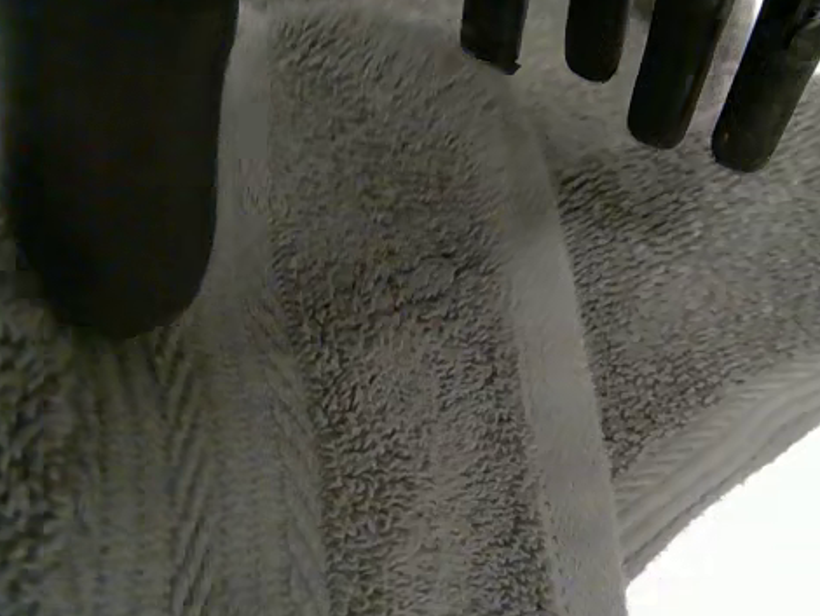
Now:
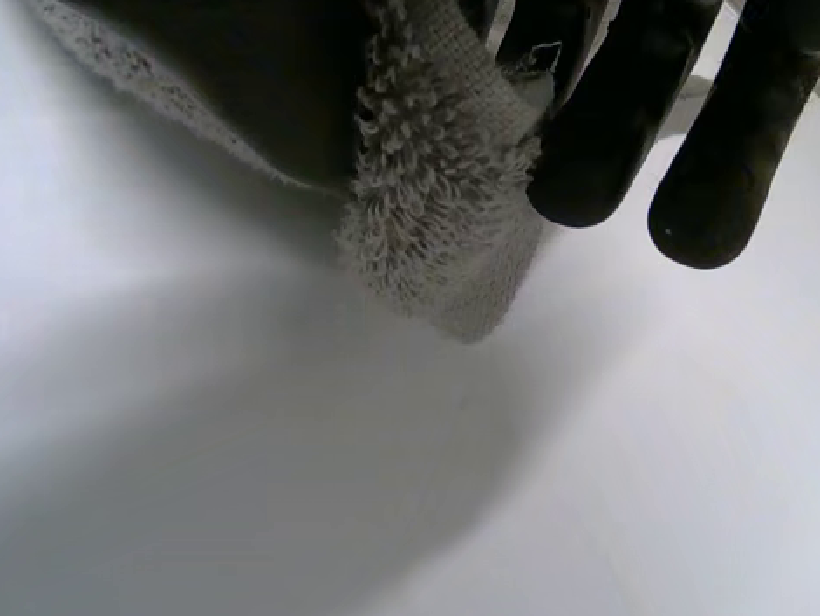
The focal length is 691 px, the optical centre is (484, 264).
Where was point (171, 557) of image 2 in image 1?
out of view
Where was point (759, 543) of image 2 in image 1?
out of view
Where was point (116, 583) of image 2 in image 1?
out of view
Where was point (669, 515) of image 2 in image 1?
out of view
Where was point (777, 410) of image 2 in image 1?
out of view
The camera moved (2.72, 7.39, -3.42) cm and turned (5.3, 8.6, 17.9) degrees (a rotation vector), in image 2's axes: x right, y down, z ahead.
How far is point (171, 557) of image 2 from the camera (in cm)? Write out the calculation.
Match in image 1: out of view, so can't triangulate
Estimated depth ≈ 13.8 cm
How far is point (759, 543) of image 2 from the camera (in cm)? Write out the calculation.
Match in image 1: out of view, so can't triangulate
Estimated depth ≈ 22.1 cm
